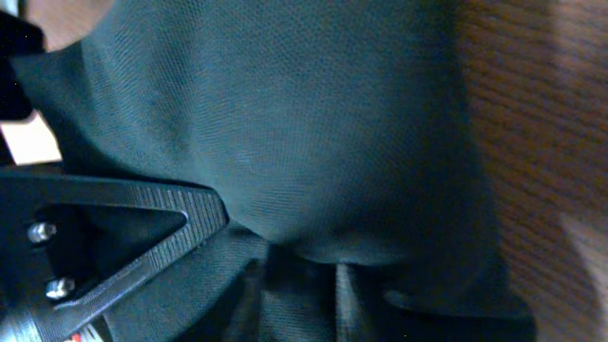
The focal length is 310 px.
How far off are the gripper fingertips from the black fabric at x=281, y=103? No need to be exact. 5 centimeters.
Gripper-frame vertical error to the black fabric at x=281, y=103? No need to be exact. Up: 5 centimeters.
